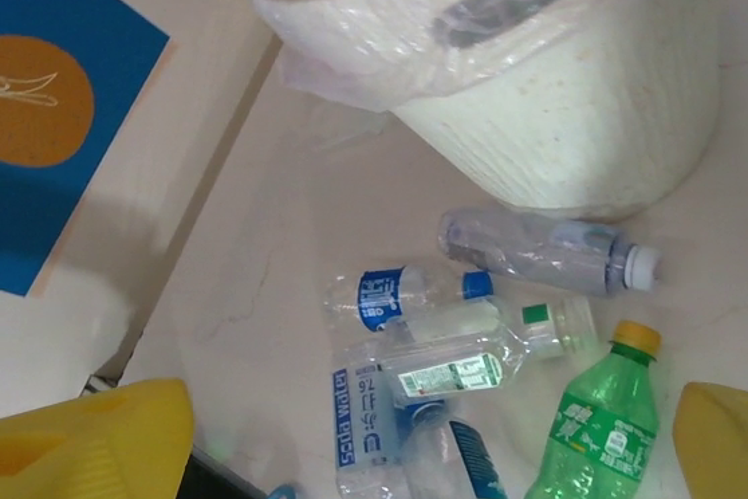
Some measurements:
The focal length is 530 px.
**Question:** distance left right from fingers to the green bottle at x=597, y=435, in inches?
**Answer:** About 4.0 in to the right, I think.

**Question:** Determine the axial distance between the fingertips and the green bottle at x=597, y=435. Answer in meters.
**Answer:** Close to 0.157 m.

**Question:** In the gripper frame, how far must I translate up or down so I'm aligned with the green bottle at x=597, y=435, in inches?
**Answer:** Move the gripper 7.4 in down.

